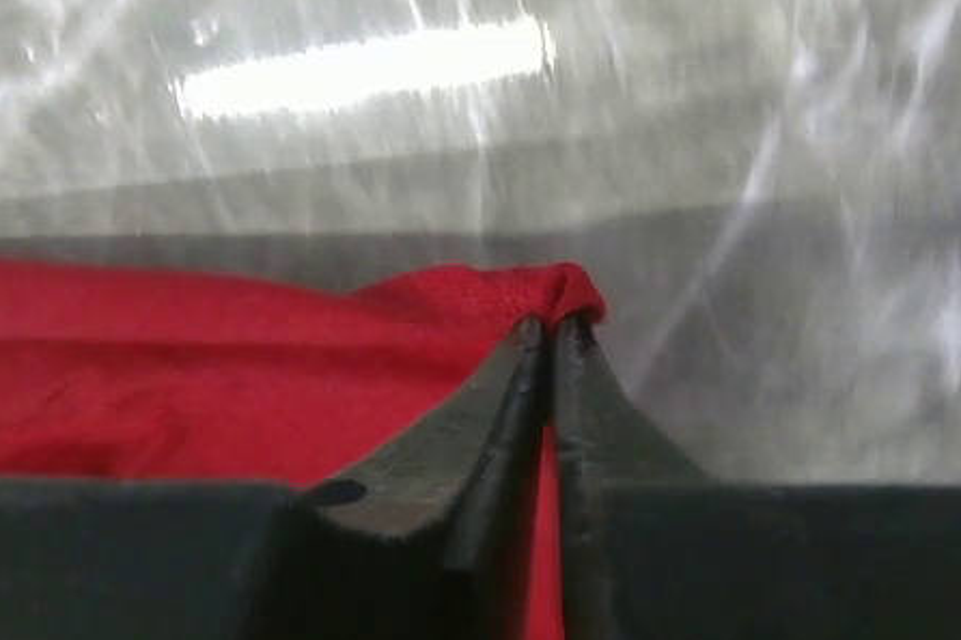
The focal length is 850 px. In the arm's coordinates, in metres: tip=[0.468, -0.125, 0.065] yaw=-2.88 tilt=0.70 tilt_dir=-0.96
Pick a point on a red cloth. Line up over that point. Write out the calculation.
Red cloth: at (16, 367)
Where the gripper would land: (625, 260)
Error right in the image: about -0.165 m
Error up in the image: about -0.037 m
Image right, in the arm's axes = (cos(yaw), sin(yaw)) = (cos(-2.88), sin(-2.88)) = (-0.966, -0.259)
Image up, in the arm's axes = (-sin(yaw), cos(yaw)) = (0.259, -0.966)
Move = error right * image right + error up * image up = -0.165 * (-0.966, -0.259) + (-0.037) * (0.259, -0.966) = (0.150, 0.078) m
Goal = tip + move = (0.468, -0.125) + (0.150, 0.078) = (0.618, -0.047) m
Length of the move = sqrt(0.150^2 + 0.078^2) = 0.169 m
Lined up to begin with (within 0.02 m)? 0.169 >= 0.02, so no
